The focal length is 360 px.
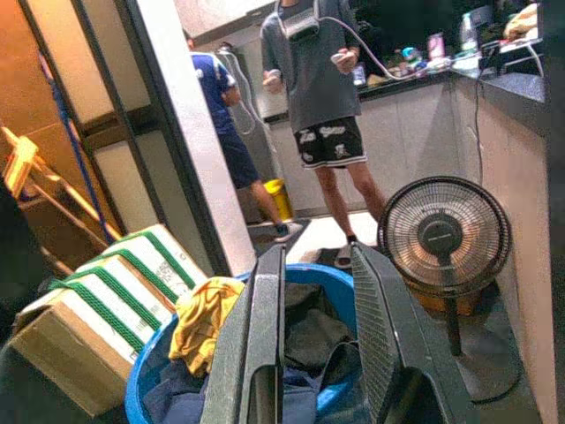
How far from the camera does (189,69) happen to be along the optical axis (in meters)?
1.28

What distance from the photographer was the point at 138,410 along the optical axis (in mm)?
391

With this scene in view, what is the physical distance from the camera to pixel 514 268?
35.92 inches

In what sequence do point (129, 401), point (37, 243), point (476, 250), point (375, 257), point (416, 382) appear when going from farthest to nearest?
point (476, 250) > point (37, 243) > point (129, 401) > point (375, 257) > point (416, 382)

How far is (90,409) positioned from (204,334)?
0.18 m

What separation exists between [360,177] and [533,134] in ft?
3.07

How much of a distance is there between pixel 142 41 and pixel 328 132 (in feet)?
2.63

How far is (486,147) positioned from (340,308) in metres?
0.83

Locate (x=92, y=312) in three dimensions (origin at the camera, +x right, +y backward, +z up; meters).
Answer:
(-0.251, -0.463, -0.139)

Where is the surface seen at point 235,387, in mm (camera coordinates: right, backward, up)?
(-9, -64, -33)

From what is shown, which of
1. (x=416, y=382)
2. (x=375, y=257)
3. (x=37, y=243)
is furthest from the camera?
(x=37, y=243)

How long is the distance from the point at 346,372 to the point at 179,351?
24.4 centimetres

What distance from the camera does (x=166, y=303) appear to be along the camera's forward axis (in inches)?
21.72

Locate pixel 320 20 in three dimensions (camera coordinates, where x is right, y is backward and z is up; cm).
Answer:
(14.7, -142.4, 74.0)

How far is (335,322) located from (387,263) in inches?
16.35

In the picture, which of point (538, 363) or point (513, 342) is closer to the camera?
point (538, 363)

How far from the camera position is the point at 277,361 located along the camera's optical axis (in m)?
0.07

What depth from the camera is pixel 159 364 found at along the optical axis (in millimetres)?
478

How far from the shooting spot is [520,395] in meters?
0.90

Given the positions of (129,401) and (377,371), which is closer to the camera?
(377,371)

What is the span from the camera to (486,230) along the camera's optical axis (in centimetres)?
86.9

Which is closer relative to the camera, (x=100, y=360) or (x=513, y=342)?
(x=100, y=360)

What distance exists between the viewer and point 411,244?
966mm
